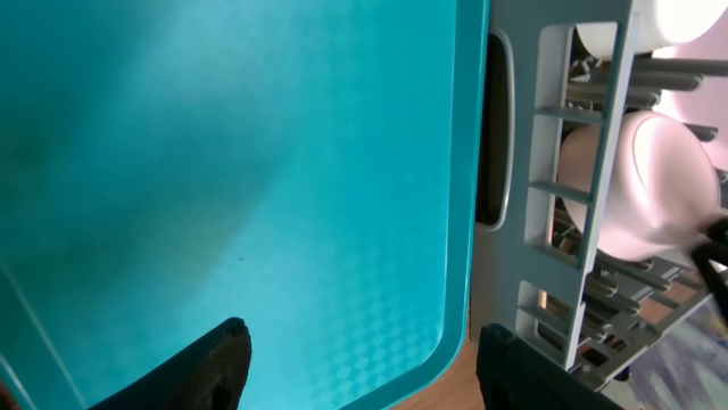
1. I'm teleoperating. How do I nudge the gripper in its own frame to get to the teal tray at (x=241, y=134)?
Left: 0.068 metres; up: 0.018 metres; forward: 0.130 metres.
